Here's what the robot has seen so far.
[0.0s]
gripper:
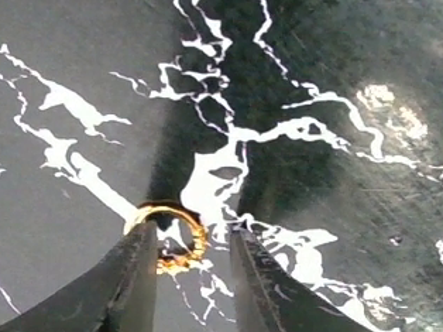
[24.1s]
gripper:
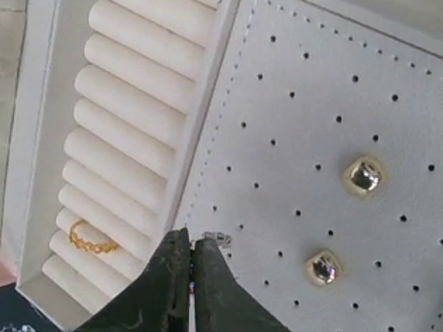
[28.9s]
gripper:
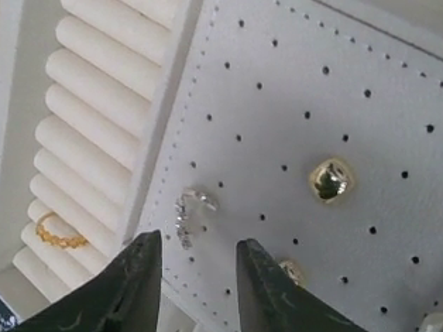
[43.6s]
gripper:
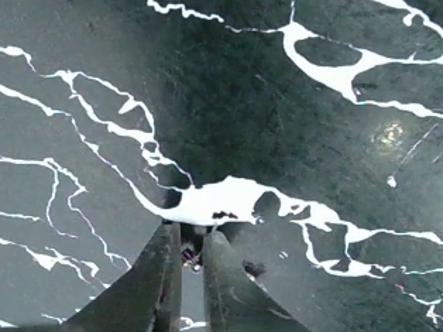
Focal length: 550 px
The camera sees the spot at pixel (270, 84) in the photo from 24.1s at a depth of 6.6 inches.
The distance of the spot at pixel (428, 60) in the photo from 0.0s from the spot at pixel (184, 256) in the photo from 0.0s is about 3.3 inches.
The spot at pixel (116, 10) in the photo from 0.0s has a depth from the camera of 4.7 inches.
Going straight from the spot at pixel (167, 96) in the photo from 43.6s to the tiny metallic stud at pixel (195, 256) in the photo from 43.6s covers 1.9 inches.
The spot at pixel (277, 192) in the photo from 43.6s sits 5.6 inches from the camera.
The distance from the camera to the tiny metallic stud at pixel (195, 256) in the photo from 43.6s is 6.1 inches.
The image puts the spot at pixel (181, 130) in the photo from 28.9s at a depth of 6.6 inches.
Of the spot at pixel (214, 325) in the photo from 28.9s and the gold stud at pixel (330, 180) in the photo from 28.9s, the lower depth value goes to the gold stud at pixel (330, 180) in the photo from 28.9s.
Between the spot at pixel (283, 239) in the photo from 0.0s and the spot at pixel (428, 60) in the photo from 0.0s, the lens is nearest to the spot at pixel (428, 60) in the photo from 0.0s.
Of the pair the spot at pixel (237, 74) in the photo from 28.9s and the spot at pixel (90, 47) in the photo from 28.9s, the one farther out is the spot at pixel (90, 47) in the photo from 28.9s.
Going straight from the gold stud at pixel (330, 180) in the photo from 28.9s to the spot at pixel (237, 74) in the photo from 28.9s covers 1.5 inches.
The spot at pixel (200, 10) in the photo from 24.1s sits 7.2 inches from the camera.
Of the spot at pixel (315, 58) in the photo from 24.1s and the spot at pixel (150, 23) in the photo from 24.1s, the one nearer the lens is the spot at pixel (315, 58) in the photo from 24.1s.
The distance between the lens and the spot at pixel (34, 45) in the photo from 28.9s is 7.9 inches.
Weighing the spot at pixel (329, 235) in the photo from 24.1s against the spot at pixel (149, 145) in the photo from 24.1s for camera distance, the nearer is the spot at pixel (329, 235) in the photo from 24.1s.
